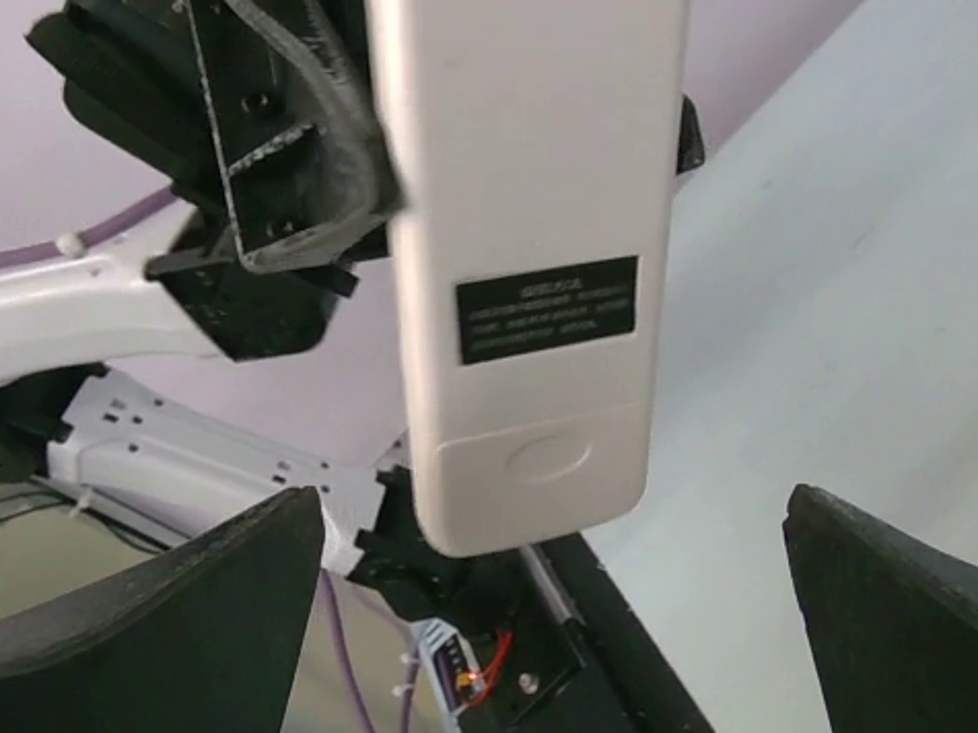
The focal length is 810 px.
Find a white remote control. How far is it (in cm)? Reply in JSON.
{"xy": [530, 27], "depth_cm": 13.1}
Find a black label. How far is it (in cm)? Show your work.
Pixel: (565, 305)
Endpoints: (460, 325), (635, 296)
Size in pixels = sqrt((635 - 460)**2 + (325 - 296)**2) = 177 px
Actual size ~ 3.5 cm
Distance from the camera = focal length * actual size / size in pixels = 810 * 3.5 / 177 = 16.0 cm
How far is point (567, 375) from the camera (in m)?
0.16
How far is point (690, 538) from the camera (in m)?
0.56
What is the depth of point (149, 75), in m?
0.26
